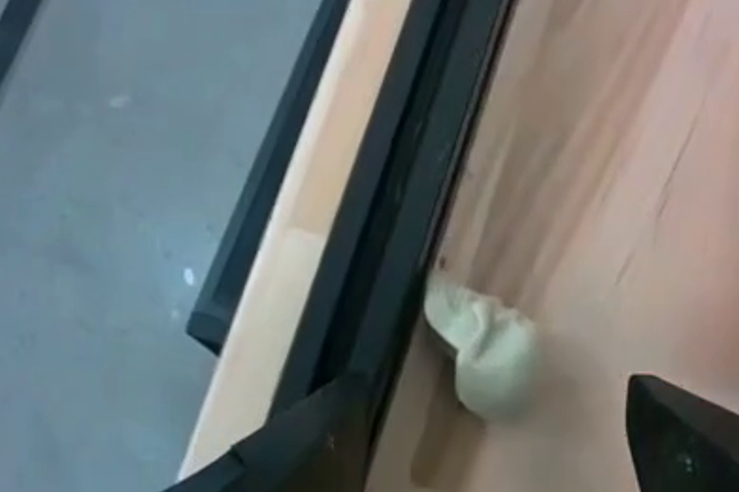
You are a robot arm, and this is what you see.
If the gripper stays perfectly still, does the black edge rail near 430,174 have to move to the right to line up with it? Write 1 for yes and 0 for no. -> 1
Considering only up and down in the image, which one takes the gripper toward the black edge rail near 430,174? -> up
so is the pale grey-beige trinket near 483,349 within 0.041 m of the fingertips in a straight line or what? Write 1 for yes and 0 for no. -> 1
